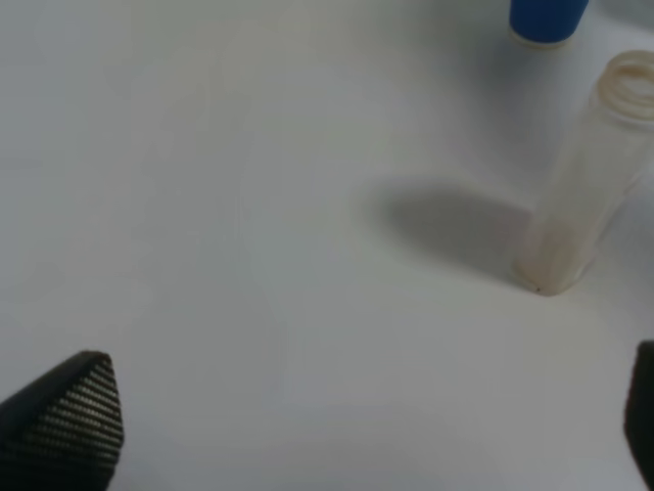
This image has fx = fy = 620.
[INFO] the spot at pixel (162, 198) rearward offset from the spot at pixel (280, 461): 121 mm.
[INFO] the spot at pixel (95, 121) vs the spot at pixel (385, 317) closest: The spot at pixel (385, 317).
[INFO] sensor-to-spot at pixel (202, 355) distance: 359 mm.
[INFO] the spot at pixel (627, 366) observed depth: 347 mm.
